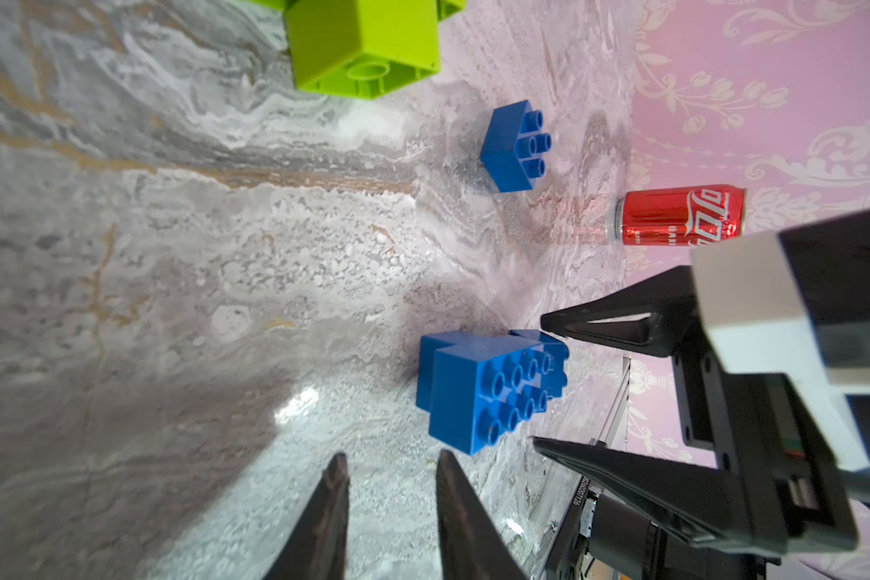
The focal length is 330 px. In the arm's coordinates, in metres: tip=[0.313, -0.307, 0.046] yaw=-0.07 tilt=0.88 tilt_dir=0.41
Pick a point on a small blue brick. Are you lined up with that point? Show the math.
Small blue brick: at (553, 384)
Where the gripper would land, going straight down: (326, 424)
Offset right in the image ≈ 0.110 m
Offset up in the image ≈ -0.008 m (as if seen from straight overhead; perspective puts the point's pixel above the landing spot)
Image right, in the arm's axes = (cos(yaw), sin(yaw)) = (cos(-0.07), sin(-0.07)) = (0.998, -0.070)
Image up, in the arm's axes = (-sin(yaw), cos(yaw)) = (0.070, 0.998)
Move = offset right * image right + offset up * image up = 0.110 * (0.998, -0.070) + (-0.008) * (0.070, 0.998) = (0.109, -0.016) m
Target = tip + move = (0.313, -0.307) + (0.109, -0.016) = (0.422, -0.323) m
Length of the move = sqrt(0.109^2 + (-0.016)^2) = 0.110 m
Lined up (within 0.02 m)? 0.110 >= 0.02, so no
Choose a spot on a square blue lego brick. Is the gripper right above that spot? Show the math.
Square blue lego brick: at (517, 142)
Where the gripper would land, going straight down: (326, 424)
Offset right in the image ≈ 0.106 m
Offset up in the image ≈ 0.107 m
Image right, in the arm's axes = (cos(yaw), sin(yaw)) = (cos(-0.07), sin(-0.07)) = (0.998, -0.070)
Image up, in the arm's axes = (-sin(yaw), cos(yaw)) = (0.070, 0.998)
Move = offset right * image right + offset up * image up = 0.106 * (0.998, -0.070) + 0.107 * (0.070, 0.998) = (0.113, 0.099) m
Target = tip + move = (0.313, -0.307) + (0.113, 0.099) = (0.426, -0.208) m
Length of the move = sqrt(0.113^2 + 0.099^2) = 0.150 m
Lined up (within 0.02 m)? 0.150 >= 0.02, so no
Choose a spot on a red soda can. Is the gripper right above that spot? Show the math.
Red soda can: at (694, 216)
Where the gripper would land, going straight down: (326, 424)
Offset right in the image ≈ 0.438 m
Offset up in the image ≈ 0.085 m
Image right, in the arm's axes = (cos(yaw), sin(yaw)) = (cos(-0.07), sin(-0.07)) = (0.998, -0.070)
Image up, in the arm's axes = (-sin(yaw), cos(yaw)) = (0.070, 0.998)
Move = offset right * image right + offset up * image up = 0.438 * (0.998, -0.070) + 0.085 * (0.070, 0.998) = (0.443, 0.054) m
Target = tip + move = (0.313, -0.307) + (0.443, 0.054) = (0.756, -0.253) m
Length of the move = sqrt(0.443^2 + 0.054^2) = 0.446 m
Lined up (within 0.02 m)? 0.446 >= 0.02, so no
